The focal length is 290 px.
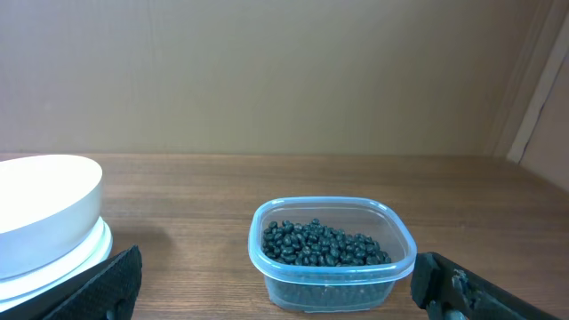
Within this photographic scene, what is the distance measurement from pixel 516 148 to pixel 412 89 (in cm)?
28.8

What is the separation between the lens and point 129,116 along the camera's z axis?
598 millimetres

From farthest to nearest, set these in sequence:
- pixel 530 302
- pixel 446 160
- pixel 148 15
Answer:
1. pixel 446 160
2. pixel 148 15
3. pixel 530 302

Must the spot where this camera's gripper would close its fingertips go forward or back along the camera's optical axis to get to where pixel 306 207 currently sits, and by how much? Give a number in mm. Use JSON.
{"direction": "forward", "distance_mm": 245}

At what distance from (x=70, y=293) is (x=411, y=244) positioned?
0.27 meters

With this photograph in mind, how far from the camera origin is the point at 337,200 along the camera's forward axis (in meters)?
0.34

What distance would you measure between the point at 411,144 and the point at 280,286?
1.650 feet

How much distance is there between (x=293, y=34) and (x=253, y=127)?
0.20 metres

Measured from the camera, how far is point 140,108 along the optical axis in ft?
1.94

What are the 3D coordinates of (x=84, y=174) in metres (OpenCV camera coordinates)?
(-0.248, 0.019, 0.360)

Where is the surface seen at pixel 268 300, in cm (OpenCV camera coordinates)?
(-1.3, 14.7, 30.0)

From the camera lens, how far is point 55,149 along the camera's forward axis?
2.048 feet

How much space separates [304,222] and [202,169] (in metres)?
0.29

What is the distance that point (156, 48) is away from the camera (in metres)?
0.54

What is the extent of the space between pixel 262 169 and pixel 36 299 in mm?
511

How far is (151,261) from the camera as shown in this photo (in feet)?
1.13

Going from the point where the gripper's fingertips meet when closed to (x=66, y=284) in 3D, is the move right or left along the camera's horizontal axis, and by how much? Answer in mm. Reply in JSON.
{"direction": "left", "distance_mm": 51}

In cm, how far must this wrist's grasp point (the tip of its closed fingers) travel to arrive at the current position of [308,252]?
19.4

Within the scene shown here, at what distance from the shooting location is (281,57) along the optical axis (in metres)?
0.56

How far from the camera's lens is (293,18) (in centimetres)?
52.8

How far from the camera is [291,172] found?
0.56m

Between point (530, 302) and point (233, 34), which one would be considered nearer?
point (530, 302)

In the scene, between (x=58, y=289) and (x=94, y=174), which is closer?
(x=58, y=289)

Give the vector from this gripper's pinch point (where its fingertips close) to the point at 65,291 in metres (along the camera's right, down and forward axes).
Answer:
(-0.049, -0.005, -0.030)

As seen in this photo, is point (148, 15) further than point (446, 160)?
No

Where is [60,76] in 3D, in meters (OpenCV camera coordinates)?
(-0.435, -0.162, 0.561)

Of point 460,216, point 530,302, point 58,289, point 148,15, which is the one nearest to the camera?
point 58,289
